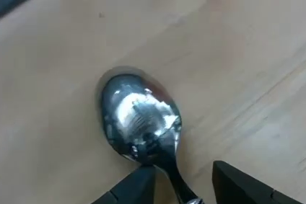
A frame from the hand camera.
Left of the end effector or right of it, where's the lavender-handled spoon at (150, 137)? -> left
